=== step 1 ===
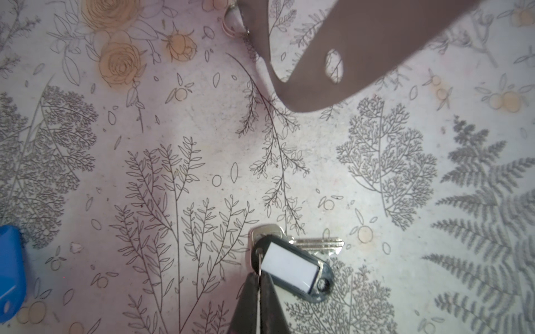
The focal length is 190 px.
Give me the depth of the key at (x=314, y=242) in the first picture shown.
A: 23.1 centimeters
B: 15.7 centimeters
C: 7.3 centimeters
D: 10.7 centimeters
D

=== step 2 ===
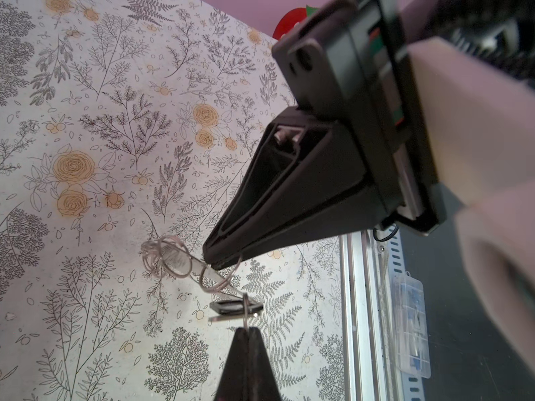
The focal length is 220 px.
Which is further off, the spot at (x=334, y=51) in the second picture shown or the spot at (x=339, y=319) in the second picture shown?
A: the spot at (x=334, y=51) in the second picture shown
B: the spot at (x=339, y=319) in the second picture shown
B

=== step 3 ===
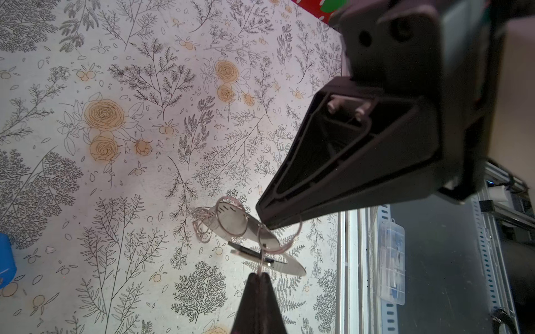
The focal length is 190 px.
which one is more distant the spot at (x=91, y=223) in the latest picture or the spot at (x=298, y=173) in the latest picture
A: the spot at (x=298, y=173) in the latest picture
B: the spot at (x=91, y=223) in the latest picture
B

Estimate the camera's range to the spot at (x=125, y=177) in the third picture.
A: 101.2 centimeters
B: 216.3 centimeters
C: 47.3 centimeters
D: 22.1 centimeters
D

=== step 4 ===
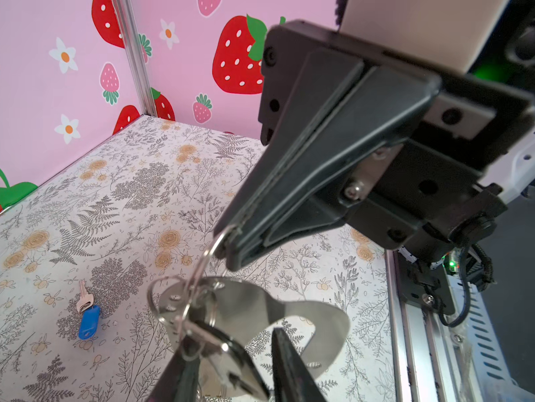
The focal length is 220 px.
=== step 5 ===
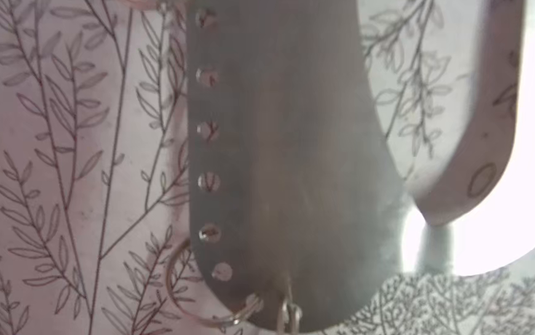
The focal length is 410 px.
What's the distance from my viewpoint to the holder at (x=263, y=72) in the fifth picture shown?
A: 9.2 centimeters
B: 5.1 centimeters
A

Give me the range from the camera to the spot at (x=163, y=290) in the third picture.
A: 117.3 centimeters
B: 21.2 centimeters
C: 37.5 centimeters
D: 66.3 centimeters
B

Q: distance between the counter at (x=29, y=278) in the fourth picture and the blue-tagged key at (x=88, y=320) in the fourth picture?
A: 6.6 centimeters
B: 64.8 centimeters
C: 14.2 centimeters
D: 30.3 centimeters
C

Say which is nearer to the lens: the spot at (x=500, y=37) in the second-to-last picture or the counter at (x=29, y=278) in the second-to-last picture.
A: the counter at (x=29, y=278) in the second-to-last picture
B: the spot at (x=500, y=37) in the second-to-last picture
B

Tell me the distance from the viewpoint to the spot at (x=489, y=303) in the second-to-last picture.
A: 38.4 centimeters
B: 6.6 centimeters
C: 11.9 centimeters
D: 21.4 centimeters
A

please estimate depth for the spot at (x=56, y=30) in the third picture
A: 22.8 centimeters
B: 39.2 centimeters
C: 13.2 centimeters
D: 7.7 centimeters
A

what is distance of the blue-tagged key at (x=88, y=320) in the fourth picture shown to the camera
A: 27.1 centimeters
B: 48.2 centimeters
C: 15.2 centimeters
A

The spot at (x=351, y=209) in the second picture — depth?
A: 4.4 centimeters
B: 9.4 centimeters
B

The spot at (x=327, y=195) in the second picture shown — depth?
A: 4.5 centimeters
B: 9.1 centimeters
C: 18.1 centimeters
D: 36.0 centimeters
B

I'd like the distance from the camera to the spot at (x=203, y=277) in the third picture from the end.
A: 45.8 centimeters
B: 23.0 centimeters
B

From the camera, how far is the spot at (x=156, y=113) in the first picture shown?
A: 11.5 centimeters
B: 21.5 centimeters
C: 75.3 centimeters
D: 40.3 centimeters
A

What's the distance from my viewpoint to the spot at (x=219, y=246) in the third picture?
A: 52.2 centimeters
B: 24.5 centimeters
B

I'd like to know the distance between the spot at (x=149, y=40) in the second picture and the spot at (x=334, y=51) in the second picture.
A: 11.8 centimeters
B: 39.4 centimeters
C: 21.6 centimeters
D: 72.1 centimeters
B

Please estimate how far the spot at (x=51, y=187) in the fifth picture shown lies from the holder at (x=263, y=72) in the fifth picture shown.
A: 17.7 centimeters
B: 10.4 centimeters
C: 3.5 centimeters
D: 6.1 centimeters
D

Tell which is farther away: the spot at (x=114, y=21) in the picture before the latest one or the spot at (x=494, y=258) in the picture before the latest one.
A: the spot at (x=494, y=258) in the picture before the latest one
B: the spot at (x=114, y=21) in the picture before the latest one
B

